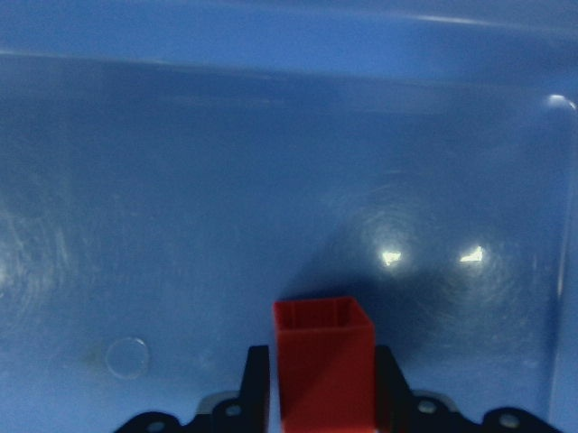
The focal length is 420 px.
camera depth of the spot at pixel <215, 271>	15.9 centimeters.
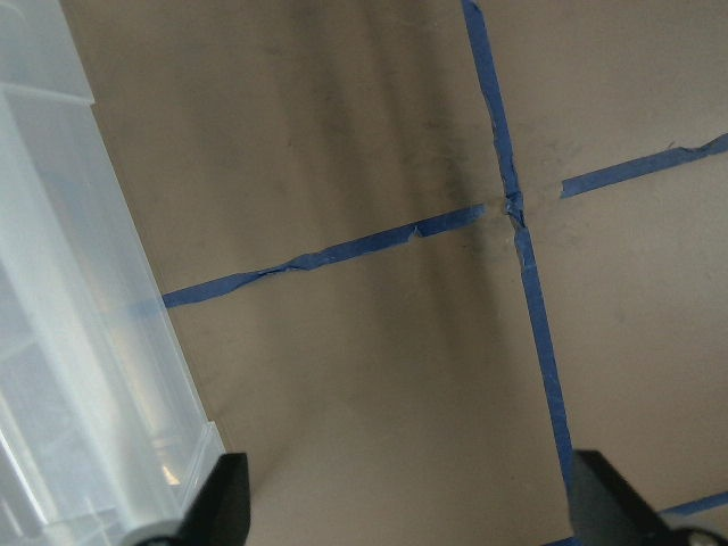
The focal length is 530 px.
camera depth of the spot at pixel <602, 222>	31.0 centimeters.
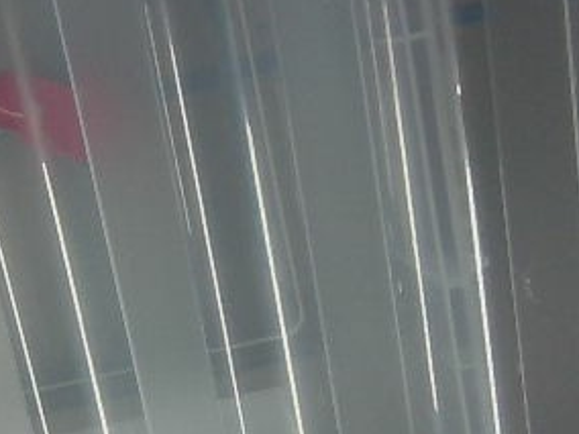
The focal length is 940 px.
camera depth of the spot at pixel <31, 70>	28.4 centimeters.
